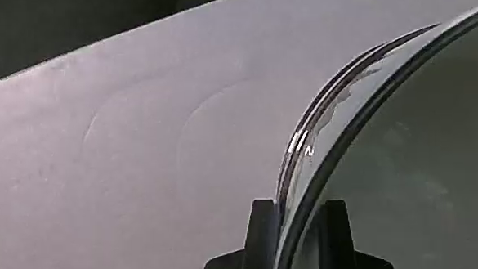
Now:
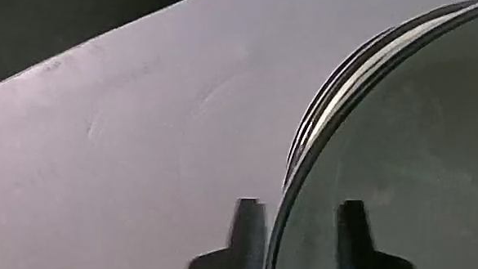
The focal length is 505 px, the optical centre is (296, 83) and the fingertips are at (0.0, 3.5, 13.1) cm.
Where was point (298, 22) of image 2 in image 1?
[294, 35]
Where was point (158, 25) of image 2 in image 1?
[160, 33]
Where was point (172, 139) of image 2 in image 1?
[170, 140]
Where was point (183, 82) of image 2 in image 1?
[182, 87]
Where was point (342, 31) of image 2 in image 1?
[334, 47]
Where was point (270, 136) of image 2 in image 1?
[263, 142]
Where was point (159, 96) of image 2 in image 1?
[159, 99]
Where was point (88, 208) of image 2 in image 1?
[87, 204]
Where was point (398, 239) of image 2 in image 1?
[377, 240]
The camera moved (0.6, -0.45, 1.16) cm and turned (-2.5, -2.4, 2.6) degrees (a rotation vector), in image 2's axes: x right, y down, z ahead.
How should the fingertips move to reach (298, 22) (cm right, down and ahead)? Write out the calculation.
In image 1: (294, 35)
Lens distortion: small
With the camera's turn undone = (294, 35) rotated by (2.5, 2.4, -2.6) degrees = (313, 12)
Shift in x = 313 - 298 = 15 px
Pixels from centre = 313 - 296 = 17 px
Depth = (focal length * move right - pixels from centre * move ahead) / shift = (505 * 0.6 - 17 * 1.16) / 15 = (303 - 19.72) / 15 = 283.28 / 15 = 18.9 cm
Right of the camera = (x - centre x) * depth / focal length = (298 - 296) * 18.9 / 505 = 0.1 cm
Down from the camera = (y - centre y) * depth / focal length = (22 - 83) * 18.9 / 505 = -2.3 cm
Offset = (right, down, depth) - fingertips = (0.1, -2.3, 18.9) - (0.0, 3.5, 13.1) = (0.1, -5.8, 5.8) cm
Between the fingers? no
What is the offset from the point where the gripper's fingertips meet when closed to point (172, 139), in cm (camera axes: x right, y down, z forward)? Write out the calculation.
In image 1: (170, 140)
Lens distortion: small
With the camera's turn undone = (170, 140) rotated by (2.5, 2.4, -2.6) degrees = (195, 122)
Shift in x = 195 - 172 = 23 px
Pixels from centre = 195 - 296 = -101 px
Depth = (focal length * move right - pixels from centre * move ahead) / shift = (505 * 0.6 - (-101) * 1.16) / 23 = (303 - (-117.16)) / 23 = 420.16 / 23 = 18.3 cm
Right of the camera = (x - centre x) * depth / focal length = (172 - 296) * 18.3 / 505 = -4.5 cm
Down from the camera = (y - centre y) * depth / focal length = (139 - 83) * 18.3 / 505 = 2.0 cm
Offset = (right, down, depth) - fingertips = (-4.5, 2.0, 18.3) - (0.0, 3.5, 13.1) = (-4.5, -1.5, 5.2) cm
Between the fingers? no
